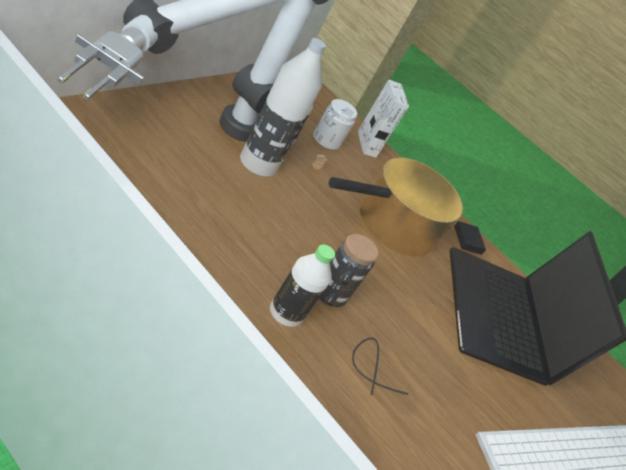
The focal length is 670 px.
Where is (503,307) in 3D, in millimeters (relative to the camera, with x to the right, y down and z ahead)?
(418, 159, 1474)

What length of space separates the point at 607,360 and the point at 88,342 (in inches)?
44.33

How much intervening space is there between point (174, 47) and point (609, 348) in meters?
1.085

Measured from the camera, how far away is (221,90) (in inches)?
63.33

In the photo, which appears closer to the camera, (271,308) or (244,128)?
(271,308)

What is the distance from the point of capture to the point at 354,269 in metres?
1.186

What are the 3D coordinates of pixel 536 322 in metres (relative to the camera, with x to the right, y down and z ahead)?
(0.494, 0.193, 1.484)

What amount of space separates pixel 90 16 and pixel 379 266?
0.744 m

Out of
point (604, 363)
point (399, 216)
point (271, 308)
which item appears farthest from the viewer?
point (604, 363)

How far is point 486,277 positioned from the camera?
152.3cm

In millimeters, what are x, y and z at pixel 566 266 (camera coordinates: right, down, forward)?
(564, 71, 1494)

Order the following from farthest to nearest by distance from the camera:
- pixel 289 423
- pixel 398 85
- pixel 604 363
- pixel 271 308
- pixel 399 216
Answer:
pixel 398 85, pixel 604 363, pixel 399 216, pixel 271 308, pixel 289 423

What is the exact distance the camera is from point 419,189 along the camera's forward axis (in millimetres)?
1582

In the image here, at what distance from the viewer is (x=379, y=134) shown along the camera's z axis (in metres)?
1.650

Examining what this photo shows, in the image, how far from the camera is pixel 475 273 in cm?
151.7

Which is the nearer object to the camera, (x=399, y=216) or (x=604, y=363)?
(x=399, y=216)

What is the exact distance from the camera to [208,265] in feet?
3.928

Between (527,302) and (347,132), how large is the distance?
1.887 ft

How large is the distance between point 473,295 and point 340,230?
32.1cm

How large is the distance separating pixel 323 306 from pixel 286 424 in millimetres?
414

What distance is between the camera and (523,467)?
1.167m

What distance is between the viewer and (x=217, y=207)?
1.314 metres
